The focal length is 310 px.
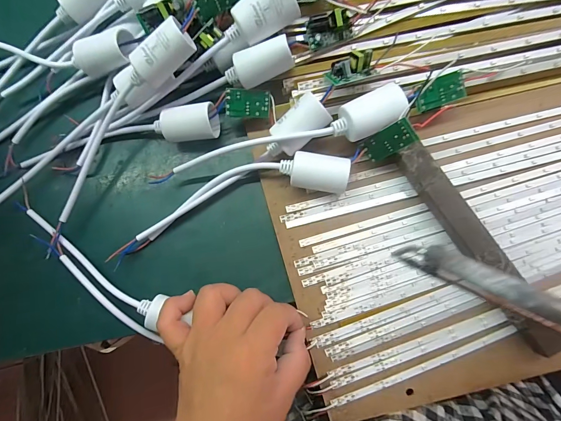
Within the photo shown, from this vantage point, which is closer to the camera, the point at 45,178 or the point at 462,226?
the point at 462,226

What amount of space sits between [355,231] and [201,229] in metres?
0.132

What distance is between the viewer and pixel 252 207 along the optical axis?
0.269 metres

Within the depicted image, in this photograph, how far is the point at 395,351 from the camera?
24.4cm

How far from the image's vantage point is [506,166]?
0.869 ft

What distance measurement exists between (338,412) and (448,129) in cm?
24.9

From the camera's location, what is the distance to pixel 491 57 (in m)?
0.262

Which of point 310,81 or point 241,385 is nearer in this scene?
point 241,385

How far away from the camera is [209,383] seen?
189 millimetres

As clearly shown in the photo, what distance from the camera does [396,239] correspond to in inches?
10.15

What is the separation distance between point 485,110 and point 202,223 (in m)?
0.255

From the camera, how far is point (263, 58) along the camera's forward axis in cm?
23.8

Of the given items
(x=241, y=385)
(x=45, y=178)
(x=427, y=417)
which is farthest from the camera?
(x=45, y=178)

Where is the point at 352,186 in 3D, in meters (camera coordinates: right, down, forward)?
(0.060, -0.019, 0.266)

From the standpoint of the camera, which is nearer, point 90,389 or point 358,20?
point 358,20

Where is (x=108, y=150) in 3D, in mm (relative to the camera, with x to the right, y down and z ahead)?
(-158, -54, 281)

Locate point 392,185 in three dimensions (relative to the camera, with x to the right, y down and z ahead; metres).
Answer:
(0.092, -0.020, 0.265)

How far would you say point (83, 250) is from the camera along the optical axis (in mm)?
260

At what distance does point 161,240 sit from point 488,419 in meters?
0.306

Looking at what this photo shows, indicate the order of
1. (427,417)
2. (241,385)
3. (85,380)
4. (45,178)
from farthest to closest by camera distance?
(85,380)
(45,178)
(427,417)
(241,385)

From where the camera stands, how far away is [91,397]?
36.94 inches

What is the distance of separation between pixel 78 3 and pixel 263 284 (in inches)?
10.95

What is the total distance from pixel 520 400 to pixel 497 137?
0.244m
